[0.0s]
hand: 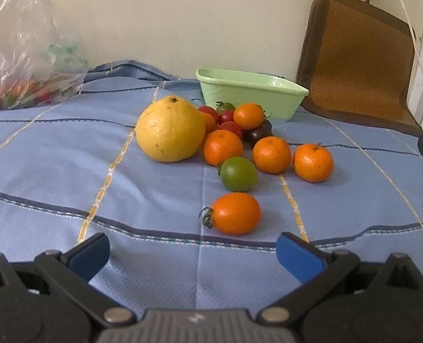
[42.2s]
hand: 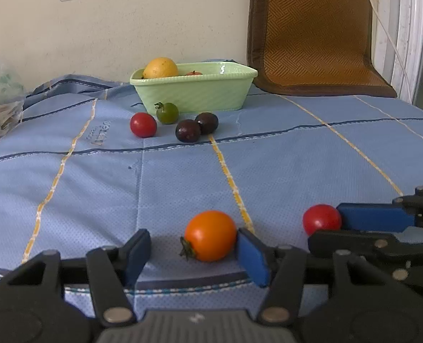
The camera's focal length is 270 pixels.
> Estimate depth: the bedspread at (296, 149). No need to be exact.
27 centimetres
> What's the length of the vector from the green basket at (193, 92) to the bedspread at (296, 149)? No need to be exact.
15 centimetres
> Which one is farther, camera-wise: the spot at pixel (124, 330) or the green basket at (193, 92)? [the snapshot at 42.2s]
the green basket at (193, 92)
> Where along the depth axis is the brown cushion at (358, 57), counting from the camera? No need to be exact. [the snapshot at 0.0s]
53 centimetres
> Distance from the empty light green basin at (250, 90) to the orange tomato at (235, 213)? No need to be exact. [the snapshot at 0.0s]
24 centimetres
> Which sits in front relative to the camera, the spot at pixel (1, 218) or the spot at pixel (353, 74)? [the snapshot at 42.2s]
the spot at pixel (1, 218)
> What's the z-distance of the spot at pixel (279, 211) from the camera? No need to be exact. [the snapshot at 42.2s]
19 centimetres
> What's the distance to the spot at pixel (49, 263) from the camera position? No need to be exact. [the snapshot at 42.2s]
8 centimetres
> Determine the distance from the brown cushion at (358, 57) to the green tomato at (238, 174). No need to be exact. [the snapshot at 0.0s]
53 centimetres
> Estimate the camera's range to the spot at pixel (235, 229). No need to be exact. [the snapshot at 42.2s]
15 centimetres
